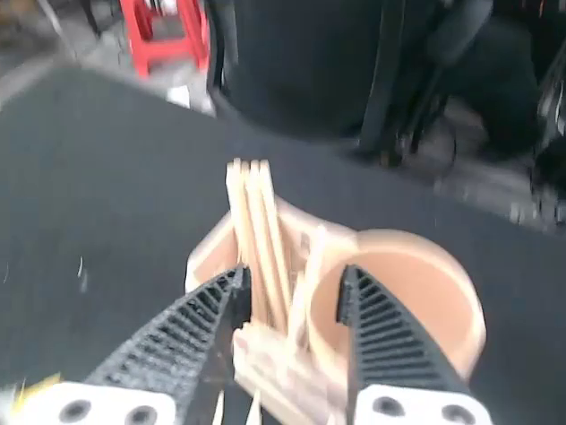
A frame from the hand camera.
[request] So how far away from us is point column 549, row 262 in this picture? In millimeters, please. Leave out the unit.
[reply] 404
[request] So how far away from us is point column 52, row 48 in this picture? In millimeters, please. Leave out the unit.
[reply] 1963
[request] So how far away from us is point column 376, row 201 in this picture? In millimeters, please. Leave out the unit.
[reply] 454
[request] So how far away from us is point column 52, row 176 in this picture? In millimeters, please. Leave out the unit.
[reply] 497
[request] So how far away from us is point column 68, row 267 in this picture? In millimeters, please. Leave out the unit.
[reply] 420
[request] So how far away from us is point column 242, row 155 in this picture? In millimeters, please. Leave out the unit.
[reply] 499
